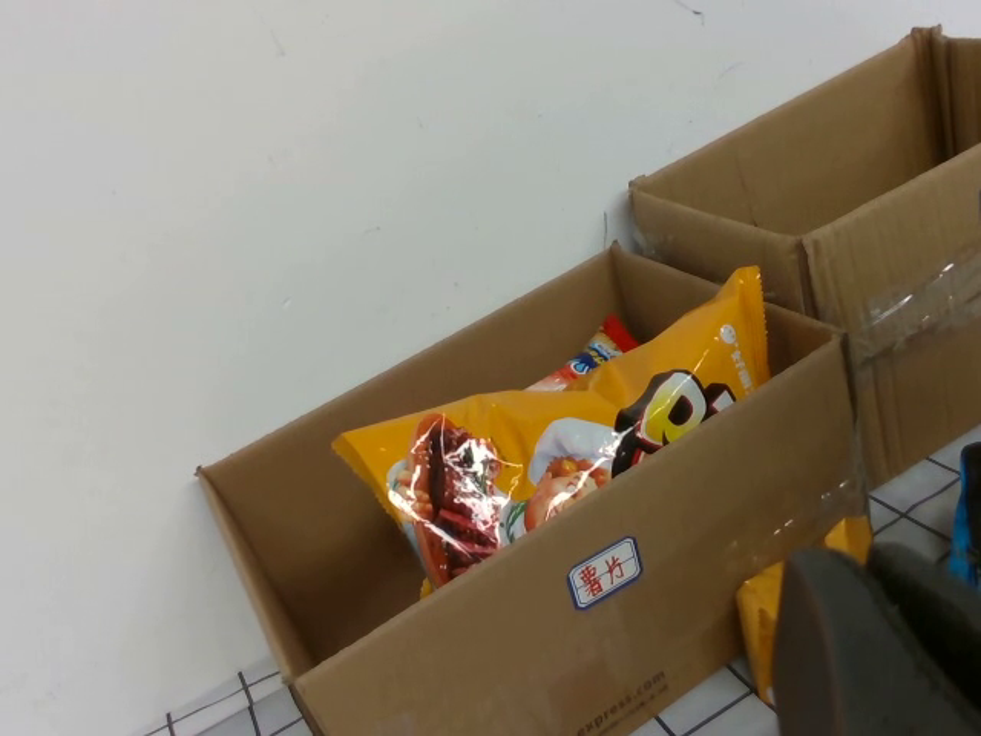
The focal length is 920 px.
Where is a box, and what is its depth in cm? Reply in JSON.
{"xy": [846, 192], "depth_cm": 70.3}
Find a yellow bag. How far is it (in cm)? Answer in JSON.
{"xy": [471, 474], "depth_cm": 44.2}
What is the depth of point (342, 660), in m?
0.384
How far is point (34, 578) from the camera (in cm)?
54.3
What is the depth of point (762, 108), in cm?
66.7
